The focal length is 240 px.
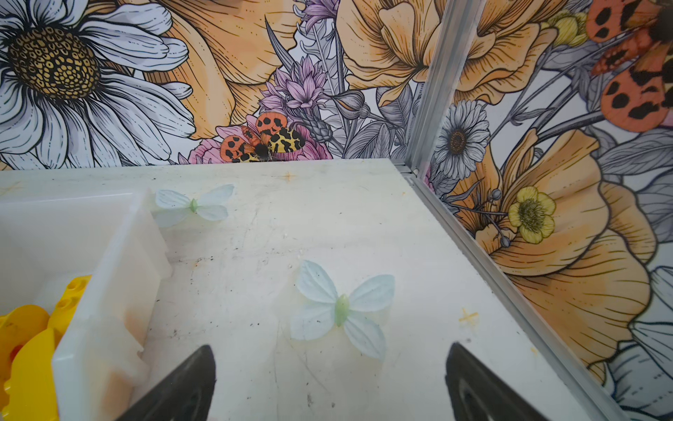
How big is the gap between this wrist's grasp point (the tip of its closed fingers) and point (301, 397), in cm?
11.2

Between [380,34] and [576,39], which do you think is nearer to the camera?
[576,39]

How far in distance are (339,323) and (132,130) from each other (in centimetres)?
42.8

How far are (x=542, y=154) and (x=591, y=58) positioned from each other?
3.67 inches

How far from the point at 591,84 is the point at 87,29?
0.595 m

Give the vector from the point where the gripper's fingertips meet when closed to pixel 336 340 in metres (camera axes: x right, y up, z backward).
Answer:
(0.004, -0.049, -0.112)

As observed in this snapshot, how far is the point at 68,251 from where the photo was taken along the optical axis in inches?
8.32

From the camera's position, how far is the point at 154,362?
18.3 cm

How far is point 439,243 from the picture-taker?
12.18 inches

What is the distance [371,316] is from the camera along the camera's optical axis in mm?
229

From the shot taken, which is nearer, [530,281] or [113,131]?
[530,281]

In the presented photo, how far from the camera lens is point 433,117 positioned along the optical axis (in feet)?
1.498

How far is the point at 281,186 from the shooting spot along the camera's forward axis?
0.374m

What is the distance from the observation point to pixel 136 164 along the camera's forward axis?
1.347 feet

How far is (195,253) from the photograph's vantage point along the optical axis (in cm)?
26.7

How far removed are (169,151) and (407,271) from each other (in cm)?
42.8

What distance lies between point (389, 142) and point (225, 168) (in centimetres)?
32.1

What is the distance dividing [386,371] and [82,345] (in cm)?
19.7

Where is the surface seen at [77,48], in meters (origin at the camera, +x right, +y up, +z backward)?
(-0.335, 0.211, -0.312)

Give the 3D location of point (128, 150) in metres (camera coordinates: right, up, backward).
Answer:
(-0.340, 0.106, -0.395)

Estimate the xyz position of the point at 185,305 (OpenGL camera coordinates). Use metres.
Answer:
(-0.135, -0.075, -0.219)

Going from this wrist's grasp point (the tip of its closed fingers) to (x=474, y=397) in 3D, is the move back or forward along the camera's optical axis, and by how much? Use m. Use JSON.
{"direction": "back", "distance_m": 0.020}

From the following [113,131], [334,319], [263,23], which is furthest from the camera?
[113,131]

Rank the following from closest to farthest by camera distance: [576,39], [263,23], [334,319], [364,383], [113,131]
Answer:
[364,383]
[334,319]
[576,39]
[263,23]
[113,131]

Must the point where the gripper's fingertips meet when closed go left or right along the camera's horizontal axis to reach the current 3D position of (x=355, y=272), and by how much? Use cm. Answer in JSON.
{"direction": "right", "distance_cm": 2.7}

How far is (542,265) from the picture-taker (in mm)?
288

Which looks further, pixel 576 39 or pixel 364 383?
pixel 576 39
